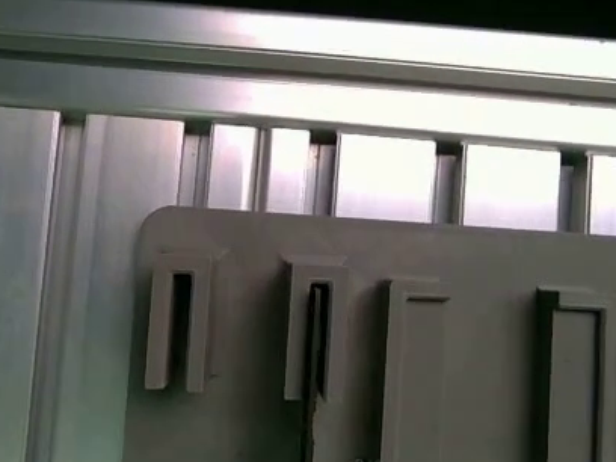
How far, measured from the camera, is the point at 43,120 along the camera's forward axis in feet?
0.58

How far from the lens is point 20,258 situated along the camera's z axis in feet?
0.57

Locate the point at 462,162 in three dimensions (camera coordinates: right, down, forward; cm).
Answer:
(4.8, -2.1, 19.2)

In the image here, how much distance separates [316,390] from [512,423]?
0.07 metres

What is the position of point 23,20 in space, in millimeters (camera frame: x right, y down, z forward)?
(-88, -65, 175)

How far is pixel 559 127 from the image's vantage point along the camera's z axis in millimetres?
196

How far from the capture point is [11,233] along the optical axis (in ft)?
0.57

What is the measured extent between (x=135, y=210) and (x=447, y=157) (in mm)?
99

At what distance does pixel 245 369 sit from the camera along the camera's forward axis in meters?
0.18

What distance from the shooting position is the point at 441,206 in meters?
0.19

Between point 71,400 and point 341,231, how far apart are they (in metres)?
0.10

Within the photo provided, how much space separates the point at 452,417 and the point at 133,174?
0.12 metres

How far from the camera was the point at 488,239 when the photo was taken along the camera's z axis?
0.19m

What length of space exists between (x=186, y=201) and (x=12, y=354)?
0.07 meters

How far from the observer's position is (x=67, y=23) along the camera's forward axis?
17.7 cm

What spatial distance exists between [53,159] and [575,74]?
0.17 m

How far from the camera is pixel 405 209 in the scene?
189 millimetres

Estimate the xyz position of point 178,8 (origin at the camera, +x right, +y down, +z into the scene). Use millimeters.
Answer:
(-40, -69, 182)
